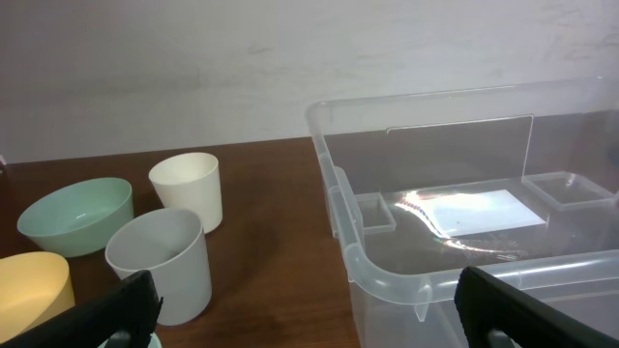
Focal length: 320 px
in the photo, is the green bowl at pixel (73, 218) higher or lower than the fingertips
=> higher
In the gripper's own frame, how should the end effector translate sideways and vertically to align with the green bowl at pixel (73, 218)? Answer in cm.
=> left: 31 centimeters and down: 16 centimeters
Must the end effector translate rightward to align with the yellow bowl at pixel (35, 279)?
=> no
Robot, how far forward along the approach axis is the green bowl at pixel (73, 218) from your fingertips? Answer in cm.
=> 27 centimeters
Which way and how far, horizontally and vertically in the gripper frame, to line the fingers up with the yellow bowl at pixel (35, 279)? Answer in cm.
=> left: 27 centimeters and down: 15 centimeters
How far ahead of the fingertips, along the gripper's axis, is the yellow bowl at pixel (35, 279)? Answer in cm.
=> 15 centimeters
